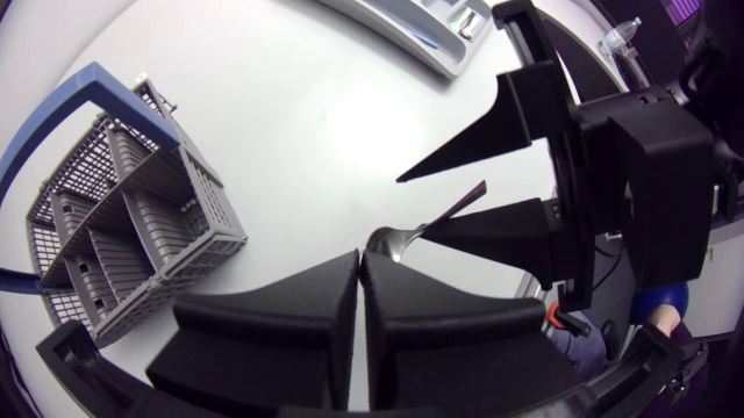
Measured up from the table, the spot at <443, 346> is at 23.4 cm.
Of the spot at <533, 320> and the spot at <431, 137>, the spot at <431, 137> is lower.
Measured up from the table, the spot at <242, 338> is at 22.7 cm.
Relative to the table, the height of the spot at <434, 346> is 23.3 cm.
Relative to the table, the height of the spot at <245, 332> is 22.8 cm.
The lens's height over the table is 27.4 cm.
